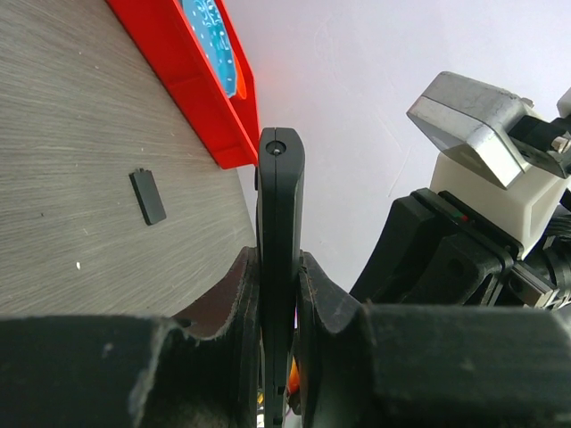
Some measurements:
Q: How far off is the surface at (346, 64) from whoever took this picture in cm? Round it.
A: 75cm, roughly.
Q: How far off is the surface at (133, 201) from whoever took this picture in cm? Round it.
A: 35cm, roughly.
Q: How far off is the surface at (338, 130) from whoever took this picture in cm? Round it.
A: 77cm, roughly.
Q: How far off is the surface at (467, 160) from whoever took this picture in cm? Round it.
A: 15cm, roughly.
